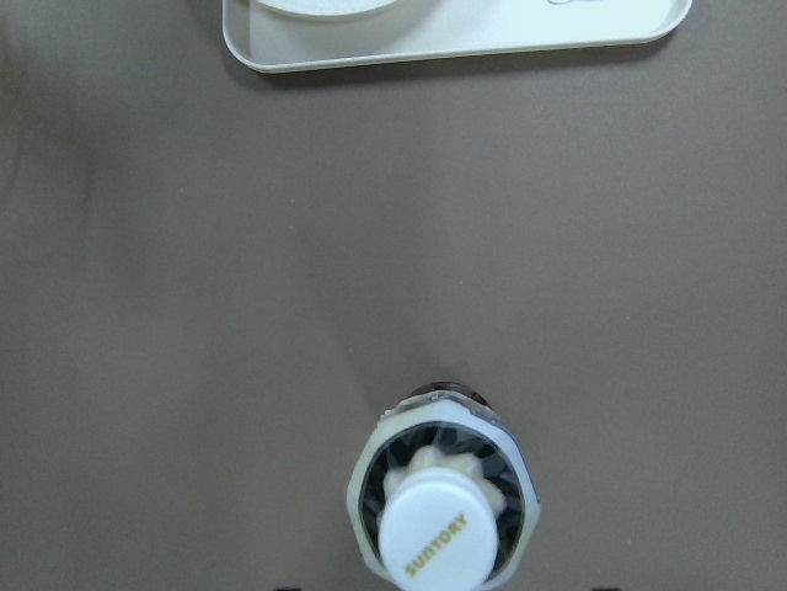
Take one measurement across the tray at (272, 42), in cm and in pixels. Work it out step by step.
True size: about 28.3 cm
Edges: (224, 36), (662, 36)
Apparent size = 662 - 224 = 438 px
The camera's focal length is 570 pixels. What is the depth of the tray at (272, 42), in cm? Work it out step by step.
Depth = focal length * true size / apparent size = 570 * 28.3 / 438 = 36.8 cm
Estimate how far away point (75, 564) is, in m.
0.36
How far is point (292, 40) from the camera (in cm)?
38.5
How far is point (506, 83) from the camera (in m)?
0.37
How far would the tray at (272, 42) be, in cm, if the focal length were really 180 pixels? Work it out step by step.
Depth = focal length * true size / apparent size = 180 * 28.3 / 438 = 11.6 cm
